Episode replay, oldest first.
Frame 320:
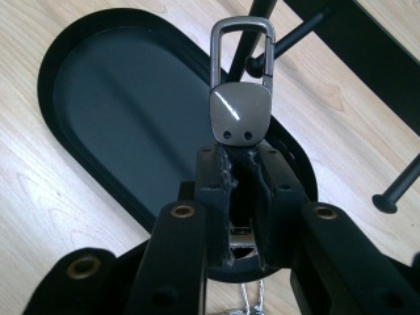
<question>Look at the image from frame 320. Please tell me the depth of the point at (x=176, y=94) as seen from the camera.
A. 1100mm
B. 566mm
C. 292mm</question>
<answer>C. 292mm</answer>
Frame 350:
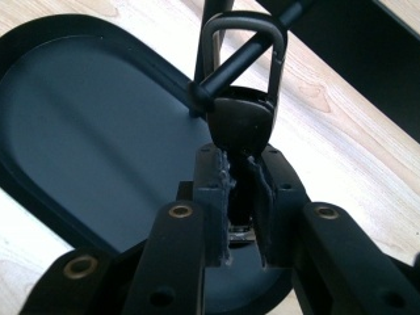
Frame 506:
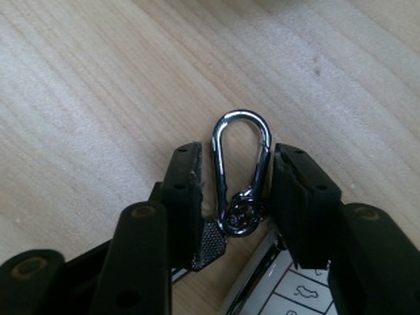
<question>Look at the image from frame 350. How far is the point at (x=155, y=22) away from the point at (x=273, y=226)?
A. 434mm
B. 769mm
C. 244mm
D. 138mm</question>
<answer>C. 244mm</answer>
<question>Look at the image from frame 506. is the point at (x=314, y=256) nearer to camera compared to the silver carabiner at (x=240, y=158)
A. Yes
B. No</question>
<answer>A. Yes</answer>
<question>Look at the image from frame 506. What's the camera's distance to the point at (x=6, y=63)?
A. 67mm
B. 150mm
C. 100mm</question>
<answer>C. 100mm</answer>
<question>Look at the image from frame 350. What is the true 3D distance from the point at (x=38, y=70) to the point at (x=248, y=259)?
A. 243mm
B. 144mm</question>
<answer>A. 243mm</answer>
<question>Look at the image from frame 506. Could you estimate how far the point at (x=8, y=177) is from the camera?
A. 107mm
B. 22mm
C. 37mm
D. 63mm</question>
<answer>A. 107mm</answer>
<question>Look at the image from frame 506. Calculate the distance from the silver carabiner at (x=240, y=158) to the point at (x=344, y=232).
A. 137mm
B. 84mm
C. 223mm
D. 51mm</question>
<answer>D. 51mm</answer>
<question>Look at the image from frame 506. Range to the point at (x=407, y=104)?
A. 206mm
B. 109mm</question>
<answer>B. 109mm</answer>
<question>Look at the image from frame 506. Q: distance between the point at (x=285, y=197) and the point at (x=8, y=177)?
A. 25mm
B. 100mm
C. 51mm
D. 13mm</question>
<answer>B. 100mm</answer>
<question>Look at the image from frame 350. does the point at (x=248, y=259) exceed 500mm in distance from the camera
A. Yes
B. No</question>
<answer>B. No</answer>
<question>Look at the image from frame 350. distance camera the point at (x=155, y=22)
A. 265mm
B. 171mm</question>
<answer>A. 265mm</answer>
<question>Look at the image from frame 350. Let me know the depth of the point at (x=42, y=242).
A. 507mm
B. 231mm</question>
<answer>B. 231mm</answer>
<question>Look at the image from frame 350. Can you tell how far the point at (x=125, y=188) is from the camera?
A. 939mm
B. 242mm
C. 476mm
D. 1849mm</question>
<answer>B. 242mm</answer>
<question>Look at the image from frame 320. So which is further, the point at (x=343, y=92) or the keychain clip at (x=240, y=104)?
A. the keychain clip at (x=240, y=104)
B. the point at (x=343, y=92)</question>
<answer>B. the point at (x=343, y=92)</answer>
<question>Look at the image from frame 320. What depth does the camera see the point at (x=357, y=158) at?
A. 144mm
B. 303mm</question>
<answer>B. 303mm</answer>
